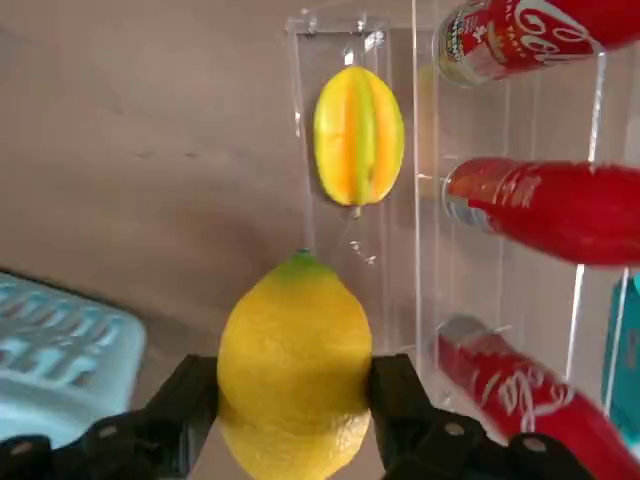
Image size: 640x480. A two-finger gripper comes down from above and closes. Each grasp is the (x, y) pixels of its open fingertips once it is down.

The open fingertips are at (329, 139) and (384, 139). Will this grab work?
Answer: No

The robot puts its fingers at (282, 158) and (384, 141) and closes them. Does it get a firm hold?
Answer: No

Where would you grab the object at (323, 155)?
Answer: [[300, 140], [410, 138]]

